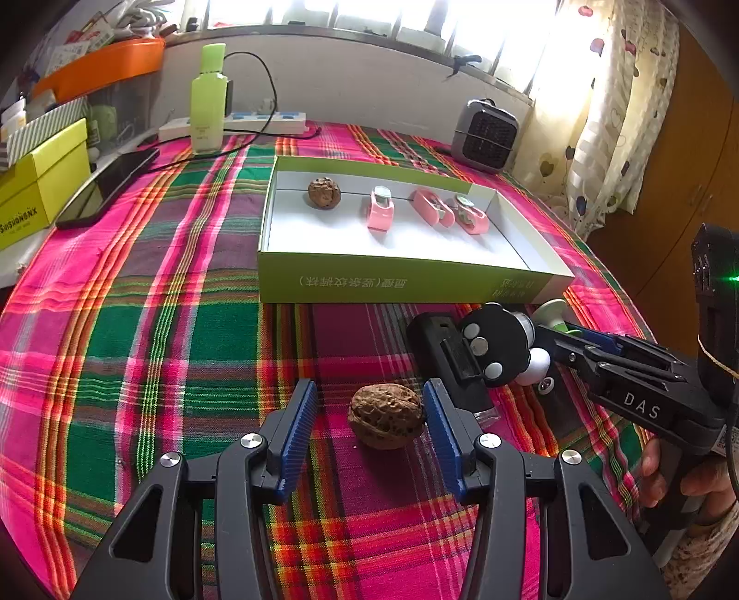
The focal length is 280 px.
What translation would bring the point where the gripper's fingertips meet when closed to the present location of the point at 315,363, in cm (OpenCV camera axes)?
(-2.6, -1.0, 0.8)

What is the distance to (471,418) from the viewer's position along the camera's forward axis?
3.45 inches

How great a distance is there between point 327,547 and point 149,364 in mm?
121

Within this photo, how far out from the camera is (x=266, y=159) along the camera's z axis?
0.288 m

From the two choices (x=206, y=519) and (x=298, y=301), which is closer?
(x=206, y=519)

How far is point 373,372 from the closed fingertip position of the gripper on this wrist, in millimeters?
13

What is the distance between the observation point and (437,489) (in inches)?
4.27

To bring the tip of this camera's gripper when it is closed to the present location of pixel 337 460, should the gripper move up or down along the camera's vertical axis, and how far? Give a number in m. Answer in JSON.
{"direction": "down", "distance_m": 0.028}

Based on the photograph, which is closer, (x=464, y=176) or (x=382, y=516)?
(x=382, y=516)

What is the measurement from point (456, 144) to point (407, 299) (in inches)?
16.56

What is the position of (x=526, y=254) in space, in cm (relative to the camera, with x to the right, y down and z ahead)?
(15.8, -5.9, 25.1)

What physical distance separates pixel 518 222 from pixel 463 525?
0.273m

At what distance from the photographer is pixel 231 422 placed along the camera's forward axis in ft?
0.359

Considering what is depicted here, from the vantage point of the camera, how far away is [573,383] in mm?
167

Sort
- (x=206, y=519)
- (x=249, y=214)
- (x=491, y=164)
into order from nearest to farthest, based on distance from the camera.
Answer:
(x=206, y=519) < (x=249, y=214) < (x=491, y=164)

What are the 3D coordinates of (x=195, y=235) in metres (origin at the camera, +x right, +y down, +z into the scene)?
(-0.130, -0.059, 0.179)

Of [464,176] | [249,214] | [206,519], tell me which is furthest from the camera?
[464,176]

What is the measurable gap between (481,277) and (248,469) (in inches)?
6.36

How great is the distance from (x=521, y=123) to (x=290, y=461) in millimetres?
922

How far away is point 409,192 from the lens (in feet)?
0.883

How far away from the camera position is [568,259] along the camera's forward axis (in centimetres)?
30.0

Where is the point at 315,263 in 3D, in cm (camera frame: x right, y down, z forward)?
(-2.6, -2.5, 13.7)

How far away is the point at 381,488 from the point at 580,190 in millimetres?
740

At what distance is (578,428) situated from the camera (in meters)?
0.142

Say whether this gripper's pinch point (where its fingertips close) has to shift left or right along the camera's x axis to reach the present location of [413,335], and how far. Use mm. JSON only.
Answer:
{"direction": "right", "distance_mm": 24}

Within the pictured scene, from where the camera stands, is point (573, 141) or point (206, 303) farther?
point (573, 141)

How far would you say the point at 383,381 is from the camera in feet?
0.462
